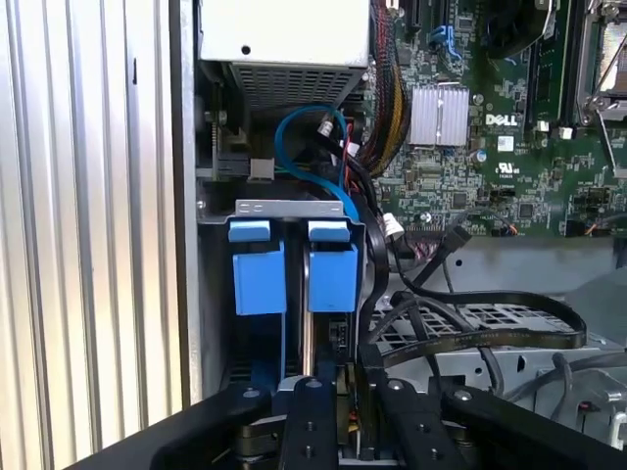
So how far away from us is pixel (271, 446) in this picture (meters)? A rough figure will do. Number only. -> 0.11
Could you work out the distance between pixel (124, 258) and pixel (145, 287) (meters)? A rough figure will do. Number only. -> 0.03
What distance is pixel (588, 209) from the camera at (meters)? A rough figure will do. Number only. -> 0.32
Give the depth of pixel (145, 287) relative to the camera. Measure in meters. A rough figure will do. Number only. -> 0.31
